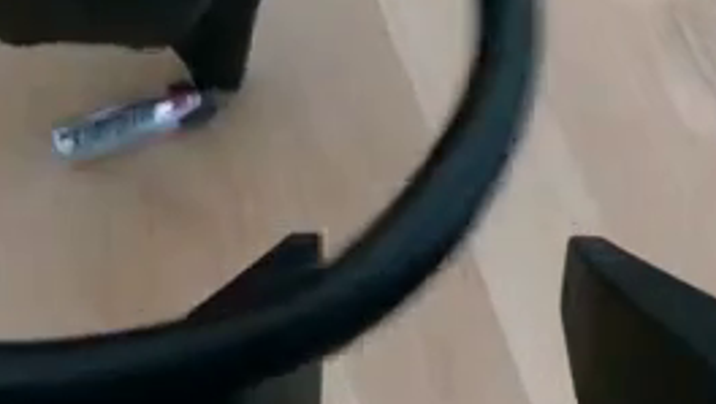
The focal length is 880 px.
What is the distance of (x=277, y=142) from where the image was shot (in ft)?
0.933

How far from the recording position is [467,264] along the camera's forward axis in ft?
0.904

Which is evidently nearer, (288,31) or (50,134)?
(50,134)

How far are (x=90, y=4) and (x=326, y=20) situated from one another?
0.151 meters

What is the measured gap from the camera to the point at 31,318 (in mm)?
248

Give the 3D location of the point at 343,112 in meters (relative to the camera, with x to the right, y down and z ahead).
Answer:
(-0.005, -0.030, 0.293)

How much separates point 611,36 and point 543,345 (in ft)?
0.417

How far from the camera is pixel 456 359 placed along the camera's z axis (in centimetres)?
26.2

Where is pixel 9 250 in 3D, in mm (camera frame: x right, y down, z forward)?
(-100, 13, 256)

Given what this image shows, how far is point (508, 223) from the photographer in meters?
0.284

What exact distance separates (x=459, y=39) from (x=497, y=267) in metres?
0.088

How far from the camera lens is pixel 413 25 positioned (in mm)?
314

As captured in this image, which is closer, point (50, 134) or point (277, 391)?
point (277, 391)

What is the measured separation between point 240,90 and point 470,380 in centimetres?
11.8

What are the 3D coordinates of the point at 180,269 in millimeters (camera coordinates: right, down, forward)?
(-52, 19, 261)

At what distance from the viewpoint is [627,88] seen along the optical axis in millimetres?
316

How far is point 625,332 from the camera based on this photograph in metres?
0.087

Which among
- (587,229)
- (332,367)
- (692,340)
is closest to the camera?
(692,340)

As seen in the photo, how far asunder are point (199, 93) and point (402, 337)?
0.331ft

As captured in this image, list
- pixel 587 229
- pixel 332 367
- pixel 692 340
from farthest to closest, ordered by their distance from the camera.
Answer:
1. pixel 587 229
2. pixel 332 367
3. pixel 692 340

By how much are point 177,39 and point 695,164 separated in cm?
20.2

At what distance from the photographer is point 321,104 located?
29.3 cm
